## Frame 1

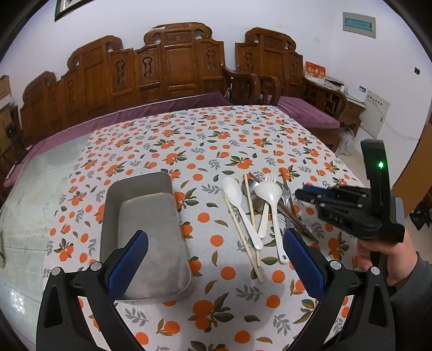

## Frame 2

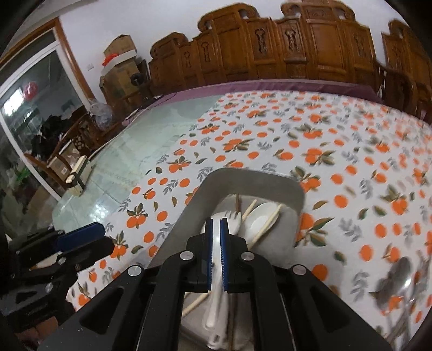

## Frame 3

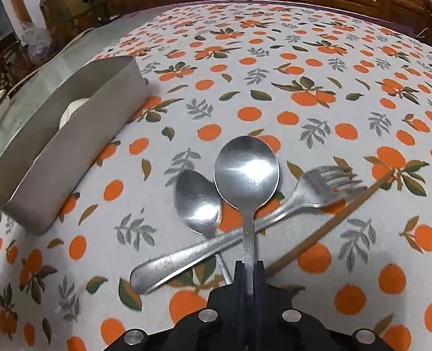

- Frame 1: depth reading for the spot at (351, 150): 131.3 cm
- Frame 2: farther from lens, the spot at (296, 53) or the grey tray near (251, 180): The spot at (296, 53)
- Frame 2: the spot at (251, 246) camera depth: 17.3 cm
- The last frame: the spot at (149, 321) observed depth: 12.1 cm
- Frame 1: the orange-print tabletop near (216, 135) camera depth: 48.2 cm
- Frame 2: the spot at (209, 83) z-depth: 124.3 cm
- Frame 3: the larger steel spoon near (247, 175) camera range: 15.9 cm
